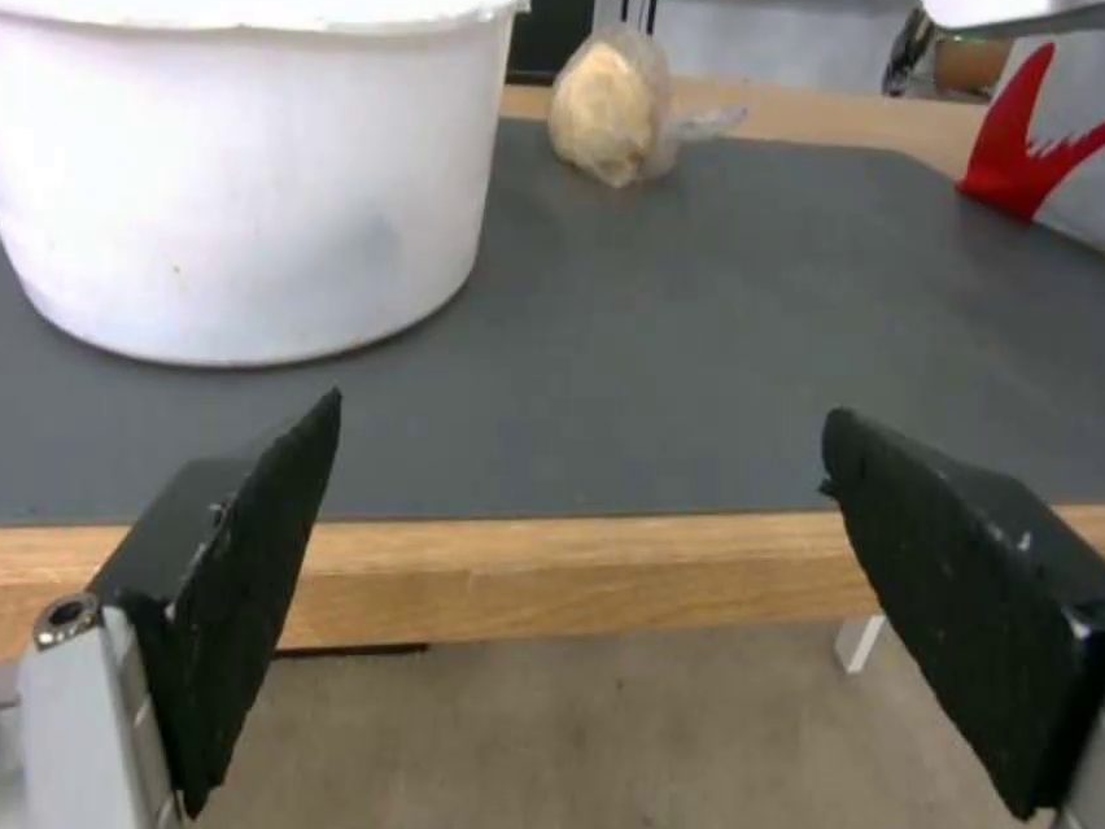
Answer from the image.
Depth comparison of the white bowl and the red-and-white takeout bag: the farther is the red-and-white takeout bag.
The physical width of the beige ball comes out to 8.9 centimetres.
The camera is separated from the beige ball by 41.0 centimetres.
